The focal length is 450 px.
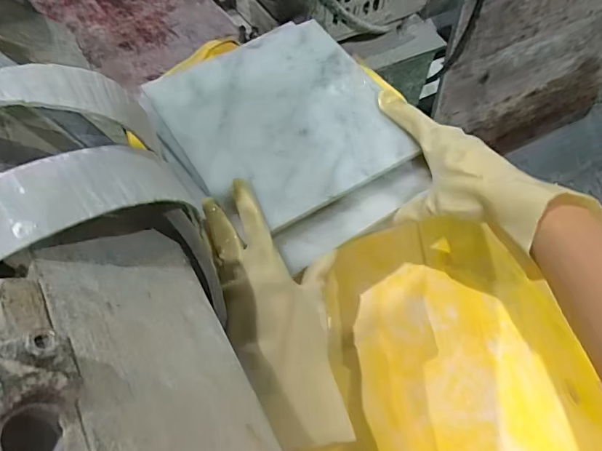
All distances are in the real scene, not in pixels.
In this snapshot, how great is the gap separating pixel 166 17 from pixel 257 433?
606 mm

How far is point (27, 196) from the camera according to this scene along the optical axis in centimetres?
19.0

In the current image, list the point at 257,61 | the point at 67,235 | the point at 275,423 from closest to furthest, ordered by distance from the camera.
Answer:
the point at 67,235
the point at 275,423
the point at 257,61

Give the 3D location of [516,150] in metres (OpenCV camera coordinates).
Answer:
(0.715, -0.247, 1.488)

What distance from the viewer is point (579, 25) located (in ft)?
3.929

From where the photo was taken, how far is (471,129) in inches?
51.21

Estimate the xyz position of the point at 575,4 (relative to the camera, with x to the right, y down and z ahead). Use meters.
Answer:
(0.690, -0.556, 1.127)

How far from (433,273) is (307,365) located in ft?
0.642

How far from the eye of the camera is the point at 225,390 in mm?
207

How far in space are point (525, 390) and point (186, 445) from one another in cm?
33.0

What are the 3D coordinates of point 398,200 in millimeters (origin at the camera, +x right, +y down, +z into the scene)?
(88, -23, 406)

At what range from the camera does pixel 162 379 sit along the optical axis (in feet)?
0.622

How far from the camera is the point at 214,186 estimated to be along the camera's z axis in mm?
377

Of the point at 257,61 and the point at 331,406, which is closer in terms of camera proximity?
the point at 331,406

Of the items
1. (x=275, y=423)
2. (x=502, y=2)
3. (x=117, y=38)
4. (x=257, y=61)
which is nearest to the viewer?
(x=275, y=423)

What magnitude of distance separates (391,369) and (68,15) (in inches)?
24.43

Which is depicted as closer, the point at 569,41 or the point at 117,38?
the point at 117,38

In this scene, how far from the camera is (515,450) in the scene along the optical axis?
0.369 metres

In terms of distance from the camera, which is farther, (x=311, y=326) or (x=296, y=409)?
(x=311, y=326)

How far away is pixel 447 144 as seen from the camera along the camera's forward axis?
0.369 metres

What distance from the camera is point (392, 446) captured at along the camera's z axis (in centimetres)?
36.1

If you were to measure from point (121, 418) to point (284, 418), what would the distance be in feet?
0.459

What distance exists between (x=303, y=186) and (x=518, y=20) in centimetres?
95.9
